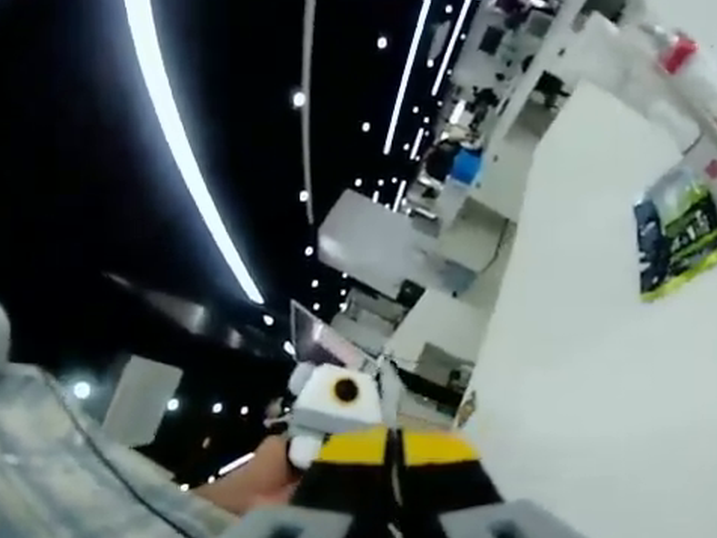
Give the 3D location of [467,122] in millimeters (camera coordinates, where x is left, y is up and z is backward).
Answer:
(-1876, 2662, -4994)

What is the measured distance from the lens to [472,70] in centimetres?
435.0

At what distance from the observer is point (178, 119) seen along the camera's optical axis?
1.509 meters

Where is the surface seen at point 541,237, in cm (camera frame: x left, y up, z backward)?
(-37.3, 7.1, -57.0)

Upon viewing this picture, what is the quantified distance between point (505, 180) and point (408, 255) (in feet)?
7.754

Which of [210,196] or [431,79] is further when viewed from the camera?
[431,79]

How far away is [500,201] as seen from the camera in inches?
106.24

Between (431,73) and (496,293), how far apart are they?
14.501 ft

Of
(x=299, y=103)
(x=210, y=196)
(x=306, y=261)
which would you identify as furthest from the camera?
(x=306, y=261)

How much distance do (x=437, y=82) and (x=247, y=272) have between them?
15.275 ft

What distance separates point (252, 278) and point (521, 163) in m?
2.966

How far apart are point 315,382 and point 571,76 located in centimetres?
230.1

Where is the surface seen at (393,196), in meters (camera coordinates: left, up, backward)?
(-0.622, 1.314, -5.596)

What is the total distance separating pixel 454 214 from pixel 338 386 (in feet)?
11.045

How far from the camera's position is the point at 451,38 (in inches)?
172.09

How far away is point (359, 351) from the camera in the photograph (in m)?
0.701

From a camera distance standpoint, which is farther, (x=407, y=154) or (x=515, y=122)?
(x=407, y=154)

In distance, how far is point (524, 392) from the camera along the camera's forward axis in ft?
1.189

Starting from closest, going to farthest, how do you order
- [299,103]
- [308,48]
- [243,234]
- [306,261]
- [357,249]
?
[308,48], [299,103], [243,234], [357,249], [306,261]

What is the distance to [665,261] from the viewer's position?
7.49 inches

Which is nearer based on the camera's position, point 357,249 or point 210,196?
point 210,196

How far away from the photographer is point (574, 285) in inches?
14.30

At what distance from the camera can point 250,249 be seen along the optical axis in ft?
12.576
